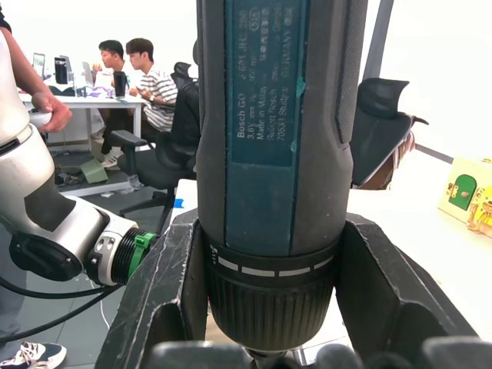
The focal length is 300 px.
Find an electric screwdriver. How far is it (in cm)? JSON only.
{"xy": [279, 61], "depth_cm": 5.8}
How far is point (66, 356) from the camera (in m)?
0.994
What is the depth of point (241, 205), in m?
0.067
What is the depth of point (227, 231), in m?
0.069
